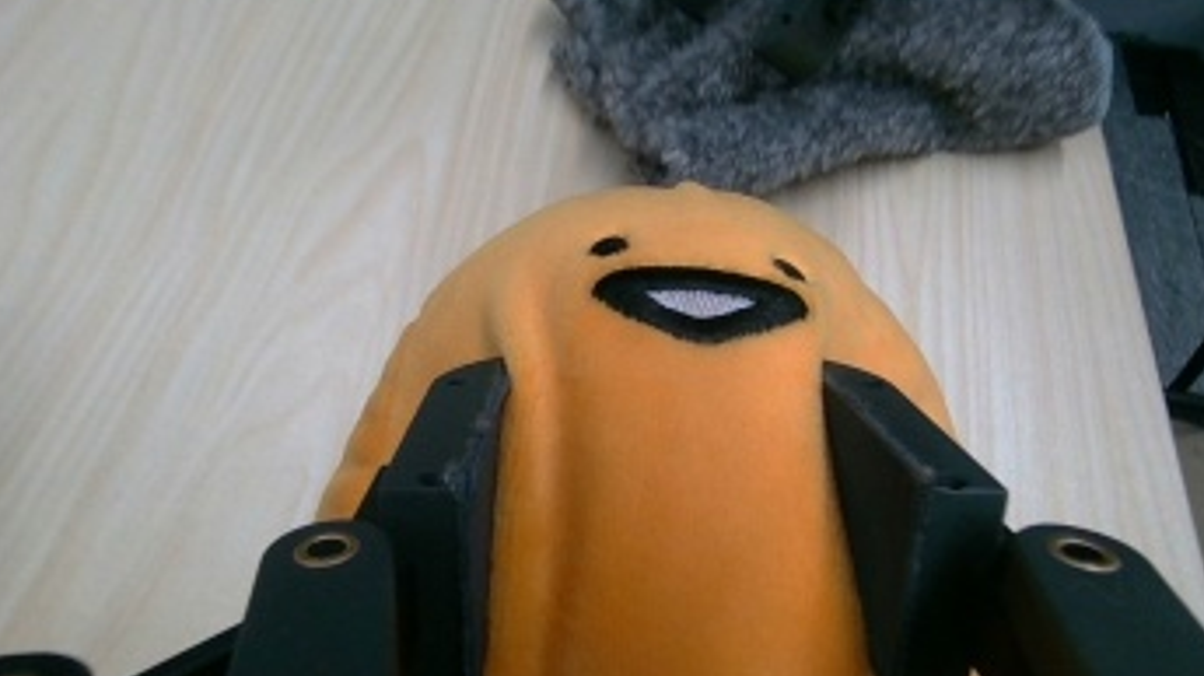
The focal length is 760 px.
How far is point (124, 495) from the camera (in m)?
0.20
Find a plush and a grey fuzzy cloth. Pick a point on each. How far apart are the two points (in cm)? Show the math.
Plush: at (663, 306), depth ~ 10.0 cm
Grey fuzzy cloth: at (971, 64), depth ~ 23.2 cm
Offset in the image plane ~ 13.7 cm
Depth offset = 23.2 - 10.0 = 13.2 cm
Total distance = sqrt(offset in the image plane**2 + depth offset**2) = sqrt(13.7**2 + 13.2**2) = 19.0 cm
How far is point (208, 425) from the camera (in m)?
0.21
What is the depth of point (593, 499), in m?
0.09
